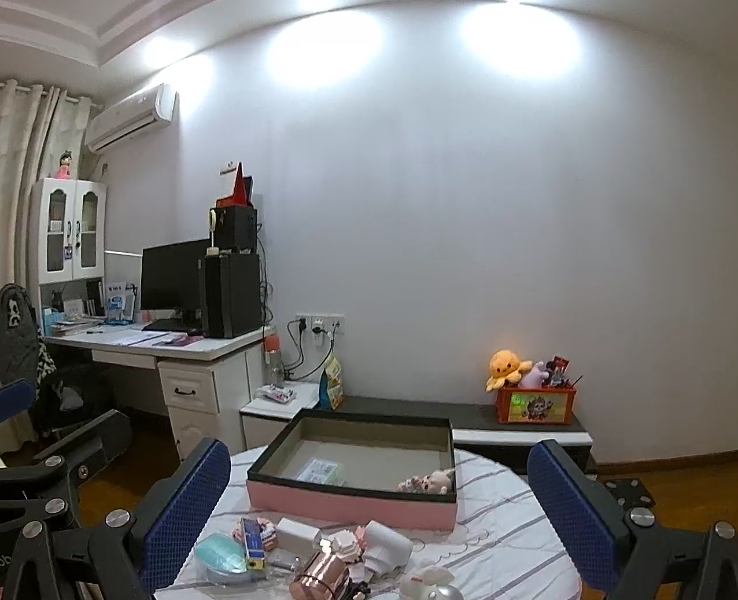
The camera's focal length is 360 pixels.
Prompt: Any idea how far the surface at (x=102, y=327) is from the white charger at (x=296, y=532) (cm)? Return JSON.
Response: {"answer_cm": 215.2}

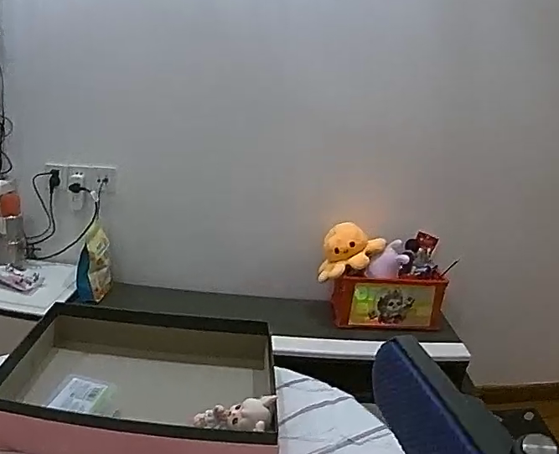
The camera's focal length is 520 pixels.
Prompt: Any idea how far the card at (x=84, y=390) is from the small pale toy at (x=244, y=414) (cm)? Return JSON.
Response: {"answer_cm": 16.3}

